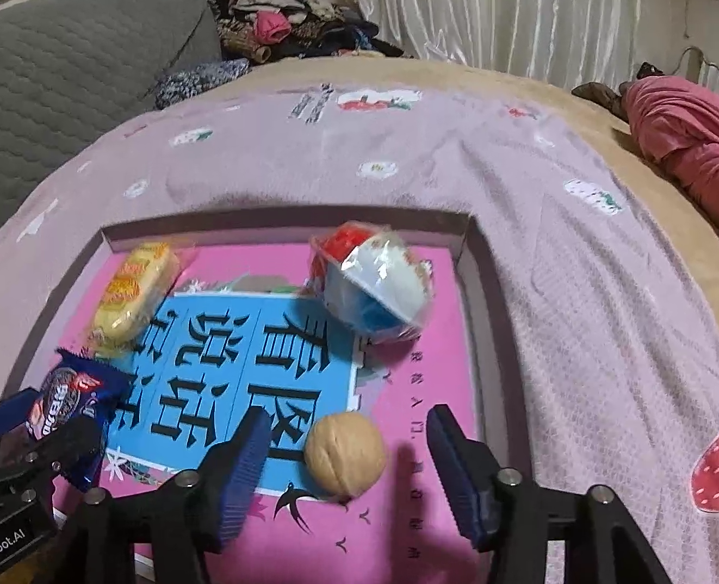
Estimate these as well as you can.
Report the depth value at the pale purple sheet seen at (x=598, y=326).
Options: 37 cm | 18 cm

18 cm

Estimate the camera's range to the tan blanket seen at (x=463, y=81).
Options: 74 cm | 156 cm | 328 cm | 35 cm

74 cm

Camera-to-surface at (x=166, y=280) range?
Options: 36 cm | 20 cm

20 cm

